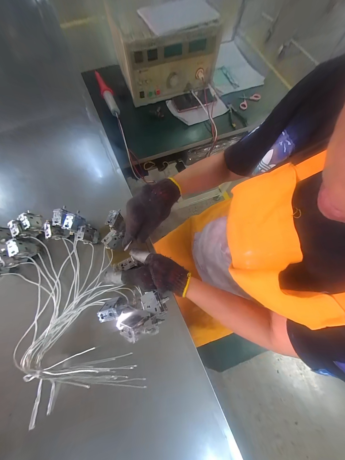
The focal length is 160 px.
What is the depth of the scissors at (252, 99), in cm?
63.0
